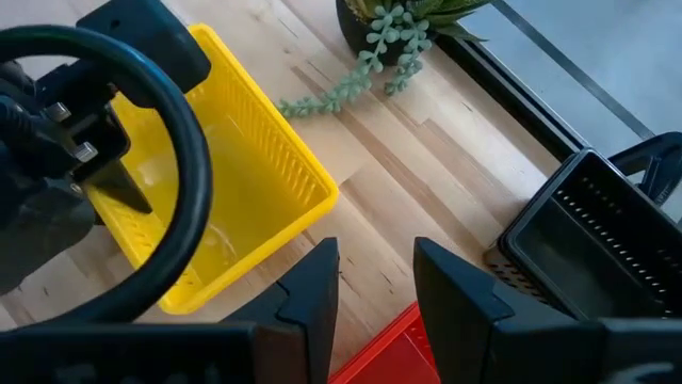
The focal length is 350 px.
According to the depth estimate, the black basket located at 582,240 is 29.9 centimetres from the camera.
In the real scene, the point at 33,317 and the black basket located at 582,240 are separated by 42.1 centimetres, point to point.
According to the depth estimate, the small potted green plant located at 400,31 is 27.8 centimetres from the camera.
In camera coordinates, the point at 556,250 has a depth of 29.5 centimetres.
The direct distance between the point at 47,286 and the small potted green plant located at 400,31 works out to 31.8 centimetres.
